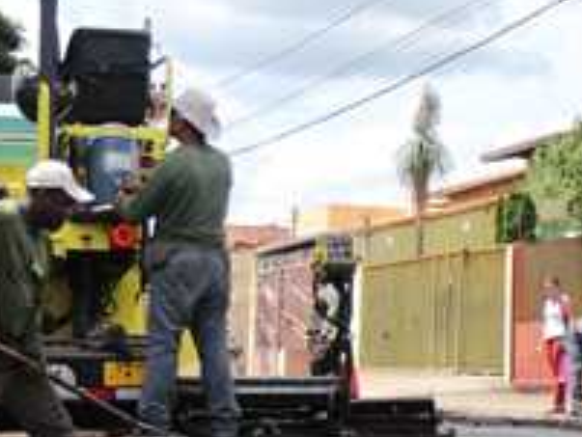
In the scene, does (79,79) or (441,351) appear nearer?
(79,79)

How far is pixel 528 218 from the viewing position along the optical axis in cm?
2808

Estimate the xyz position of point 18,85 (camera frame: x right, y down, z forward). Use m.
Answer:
(-1.36, -0.66, 9.63)

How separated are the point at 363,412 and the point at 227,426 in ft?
2.75

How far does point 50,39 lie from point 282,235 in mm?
49509

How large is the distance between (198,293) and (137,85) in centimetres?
142

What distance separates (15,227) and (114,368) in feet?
4.84

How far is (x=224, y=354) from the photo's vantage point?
8.71 meters

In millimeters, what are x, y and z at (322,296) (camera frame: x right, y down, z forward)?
(166, 411, 10187)

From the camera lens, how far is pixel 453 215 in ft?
105

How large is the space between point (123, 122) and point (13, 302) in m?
2.13

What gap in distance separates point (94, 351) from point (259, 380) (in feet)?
2.84

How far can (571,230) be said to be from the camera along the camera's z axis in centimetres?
2746

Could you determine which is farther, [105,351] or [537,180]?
[537,180]

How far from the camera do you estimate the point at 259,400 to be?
923 centimetres

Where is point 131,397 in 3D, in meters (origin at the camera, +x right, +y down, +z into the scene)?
(-0.74, 0.83, 8.94)

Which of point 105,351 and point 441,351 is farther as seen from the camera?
point 441,351

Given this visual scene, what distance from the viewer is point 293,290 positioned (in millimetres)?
31322

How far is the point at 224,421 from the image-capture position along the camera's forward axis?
859 cm

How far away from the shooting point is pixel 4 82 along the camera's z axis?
10.0 m

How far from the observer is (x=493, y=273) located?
87.8ft
